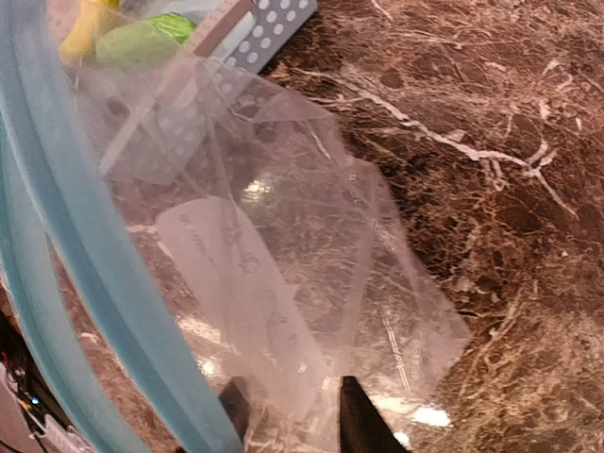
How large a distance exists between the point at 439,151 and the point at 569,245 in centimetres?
11.2

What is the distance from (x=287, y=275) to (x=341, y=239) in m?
0.042

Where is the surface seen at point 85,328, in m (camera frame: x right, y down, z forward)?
(-0.210, 0.103, 0.270)

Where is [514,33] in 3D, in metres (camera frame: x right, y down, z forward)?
(0.170, -0.149, 0.177)

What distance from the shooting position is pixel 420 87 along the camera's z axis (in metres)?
0.197

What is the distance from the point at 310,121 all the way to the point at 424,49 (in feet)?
0.333

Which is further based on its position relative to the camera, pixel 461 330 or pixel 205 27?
pixel 461 330

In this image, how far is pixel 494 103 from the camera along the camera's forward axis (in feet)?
0.595

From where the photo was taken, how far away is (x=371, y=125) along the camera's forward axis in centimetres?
20.6

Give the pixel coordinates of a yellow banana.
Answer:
(83, 28)

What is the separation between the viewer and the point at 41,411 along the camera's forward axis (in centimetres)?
29.7

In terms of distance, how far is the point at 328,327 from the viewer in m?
0.202

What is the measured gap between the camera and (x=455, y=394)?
0.175 meters

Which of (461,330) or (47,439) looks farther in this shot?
(47,439)

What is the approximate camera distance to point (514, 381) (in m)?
0.164

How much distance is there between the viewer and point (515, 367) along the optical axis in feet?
0.540

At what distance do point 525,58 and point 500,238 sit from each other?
0.139 meters

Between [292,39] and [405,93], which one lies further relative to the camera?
[292,39]
